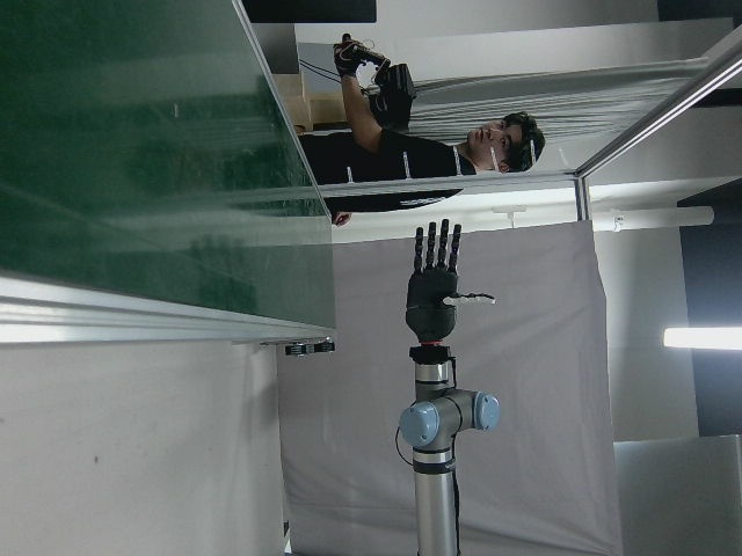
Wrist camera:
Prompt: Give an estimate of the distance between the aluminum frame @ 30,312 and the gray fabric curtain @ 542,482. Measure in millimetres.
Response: Around 1575 mm.

